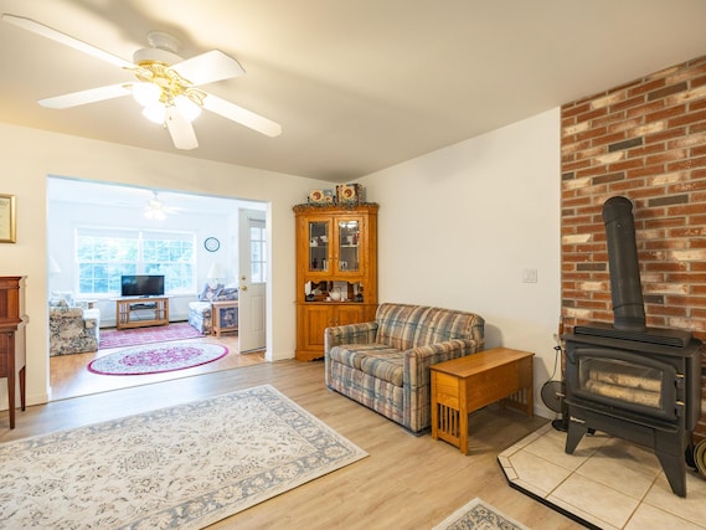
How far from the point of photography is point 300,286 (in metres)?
4.63

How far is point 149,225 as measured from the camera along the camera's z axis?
25.9 ft

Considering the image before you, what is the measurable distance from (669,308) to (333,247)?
3335 millimetres

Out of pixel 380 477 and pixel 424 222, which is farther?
pixel 424 222

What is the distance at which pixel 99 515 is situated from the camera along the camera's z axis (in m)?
1.80

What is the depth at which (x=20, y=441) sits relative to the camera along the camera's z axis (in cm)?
256

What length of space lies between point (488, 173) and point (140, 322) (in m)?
7.23

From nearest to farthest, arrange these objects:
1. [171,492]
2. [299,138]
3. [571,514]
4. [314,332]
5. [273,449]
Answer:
[571,514]
[171,492]
[273,449]
[299,138]
[314,332]

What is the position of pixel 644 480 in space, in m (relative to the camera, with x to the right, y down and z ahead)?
(1.60, 1.18, 1.85)

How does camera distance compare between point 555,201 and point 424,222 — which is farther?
point 424,222

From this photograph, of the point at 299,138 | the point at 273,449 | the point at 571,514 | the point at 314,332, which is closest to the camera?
the point at 571,514

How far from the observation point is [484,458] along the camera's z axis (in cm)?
221

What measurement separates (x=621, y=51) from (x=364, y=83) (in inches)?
59.9

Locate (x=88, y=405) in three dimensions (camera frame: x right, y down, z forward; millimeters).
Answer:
(-2347, 1250, 3219)

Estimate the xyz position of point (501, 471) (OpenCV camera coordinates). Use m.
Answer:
(0.89, 1.23, 2.05)

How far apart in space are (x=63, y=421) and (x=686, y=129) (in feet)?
16.1

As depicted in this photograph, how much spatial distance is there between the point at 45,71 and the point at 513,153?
11.0 ft

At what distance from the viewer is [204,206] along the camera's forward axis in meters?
7.59

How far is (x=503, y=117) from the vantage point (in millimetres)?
2837

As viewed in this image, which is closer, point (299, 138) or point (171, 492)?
point (171, 492)

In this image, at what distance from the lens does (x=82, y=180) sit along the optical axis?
3.50 m

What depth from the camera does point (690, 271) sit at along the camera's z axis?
6.71 feet

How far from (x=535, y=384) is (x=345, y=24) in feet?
9.52
